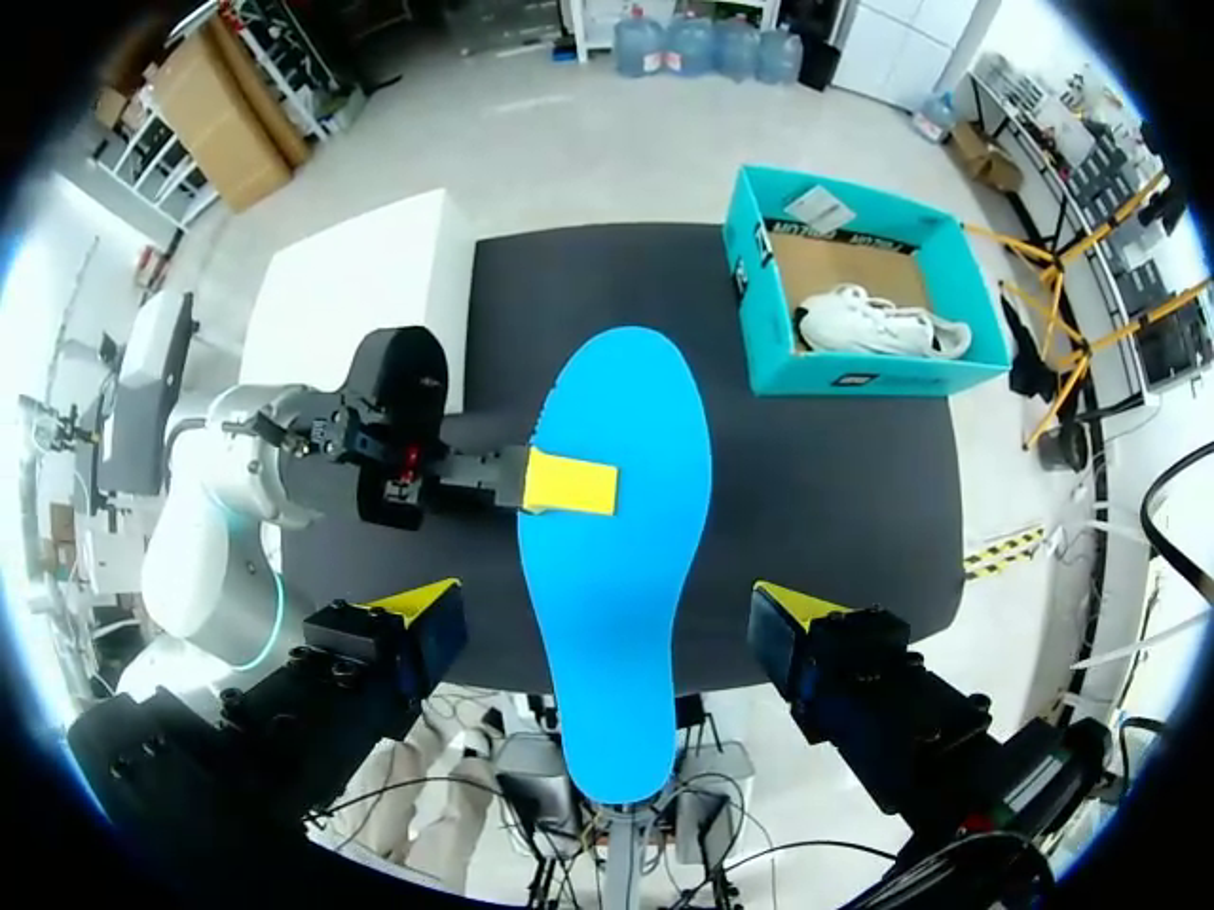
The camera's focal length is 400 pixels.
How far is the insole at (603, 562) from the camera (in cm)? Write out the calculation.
Actual size ≈ 7.8 cm
Opposite edges: (520, 551), (687, 574)
Apparent size = √((687 − 520)² + (574 − 551)²) = 169 px
Distance from the camera = focal length × actual size / apparent size = 400 × 7.8 / 169 = 18.5 cm
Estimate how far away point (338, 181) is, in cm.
168.3
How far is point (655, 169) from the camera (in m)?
1.494
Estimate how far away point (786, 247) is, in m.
0.551
